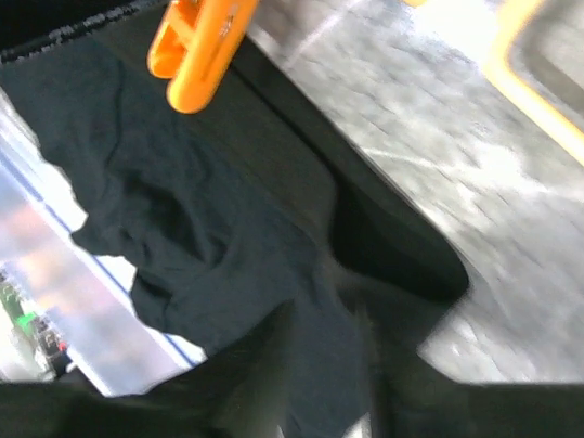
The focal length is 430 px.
the orange clip at (199, 33) L-R distance from jaws = Left by 3.6 centimeters
camera depth of the orange clip at (199, 33) = 12.5 centimeters
